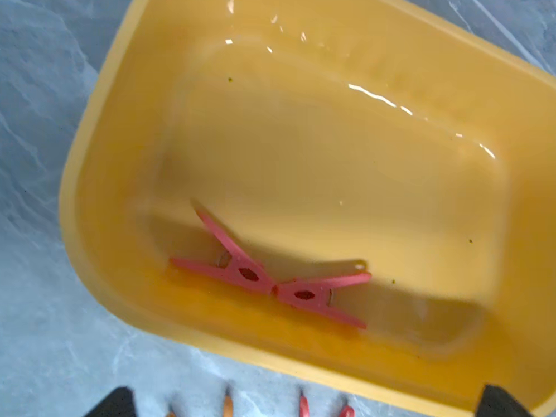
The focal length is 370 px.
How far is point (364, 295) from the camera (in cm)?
22.3
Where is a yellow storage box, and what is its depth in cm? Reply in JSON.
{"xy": [97, 183], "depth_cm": 16.0}
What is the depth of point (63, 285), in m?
0.193
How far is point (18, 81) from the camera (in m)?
0.198
